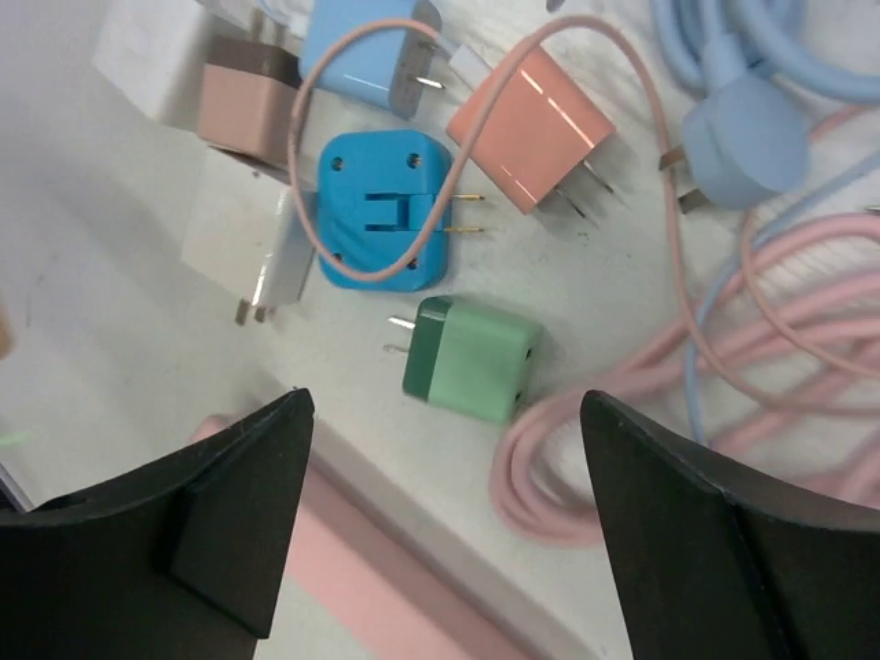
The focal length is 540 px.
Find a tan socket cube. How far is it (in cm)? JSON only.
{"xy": [252, 79], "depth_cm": 22.2}
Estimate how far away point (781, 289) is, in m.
0.181
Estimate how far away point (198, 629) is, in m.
0.084
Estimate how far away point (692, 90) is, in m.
0.182
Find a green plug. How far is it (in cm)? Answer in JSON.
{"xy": [472, 351], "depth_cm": 20.1}
